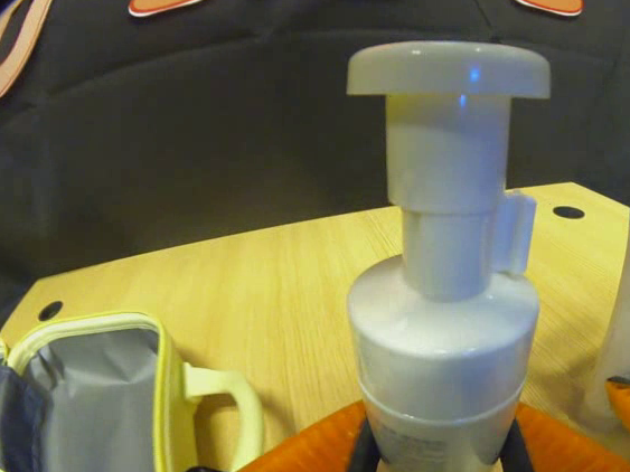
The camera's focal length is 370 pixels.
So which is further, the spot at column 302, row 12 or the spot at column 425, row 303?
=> the spot at column 302, row 12
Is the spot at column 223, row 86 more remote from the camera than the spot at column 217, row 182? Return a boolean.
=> false
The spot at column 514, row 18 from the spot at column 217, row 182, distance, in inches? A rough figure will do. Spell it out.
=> twenty-one inches
